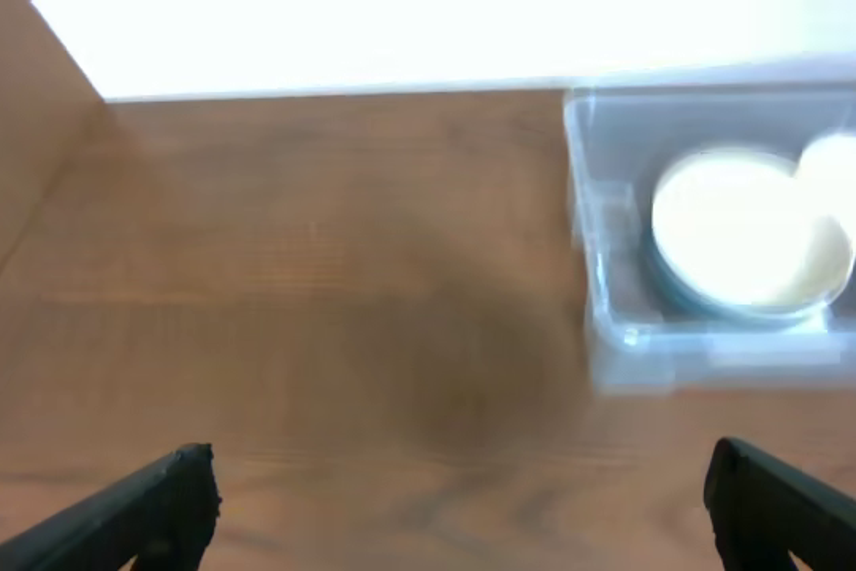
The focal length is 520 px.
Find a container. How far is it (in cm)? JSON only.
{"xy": [660, 348], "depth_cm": 35.8}
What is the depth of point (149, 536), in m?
0.08
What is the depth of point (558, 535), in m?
0.41
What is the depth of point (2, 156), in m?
0.61
